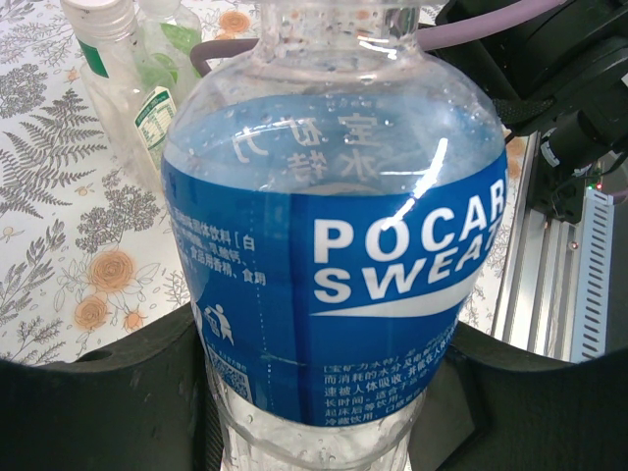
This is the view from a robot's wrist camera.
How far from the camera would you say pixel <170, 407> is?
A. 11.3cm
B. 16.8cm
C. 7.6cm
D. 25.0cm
C
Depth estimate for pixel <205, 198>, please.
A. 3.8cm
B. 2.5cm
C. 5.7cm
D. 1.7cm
C
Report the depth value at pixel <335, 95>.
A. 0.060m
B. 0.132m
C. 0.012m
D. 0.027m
A
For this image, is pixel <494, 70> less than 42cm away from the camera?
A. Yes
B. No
A
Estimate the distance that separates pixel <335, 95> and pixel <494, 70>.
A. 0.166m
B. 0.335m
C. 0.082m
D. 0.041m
A
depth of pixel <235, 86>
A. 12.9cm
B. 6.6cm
B
